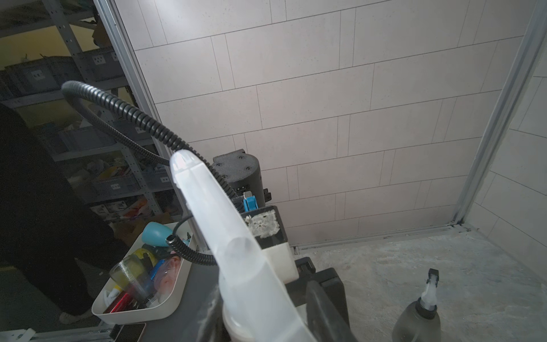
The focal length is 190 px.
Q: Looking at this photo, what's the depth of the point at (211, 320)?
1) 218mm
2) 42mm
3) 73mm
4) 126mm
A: 3
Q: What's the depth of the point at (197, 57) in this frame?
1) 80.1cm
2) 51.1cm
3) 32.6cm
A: 2
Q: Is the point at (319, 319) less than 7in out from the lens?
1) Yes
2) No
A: 1
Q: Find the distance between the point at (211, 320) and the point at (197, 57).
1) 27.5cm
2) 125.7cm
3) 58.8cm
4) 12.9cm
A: 3
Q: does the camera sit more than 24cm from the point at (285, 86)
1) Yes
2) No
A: 1
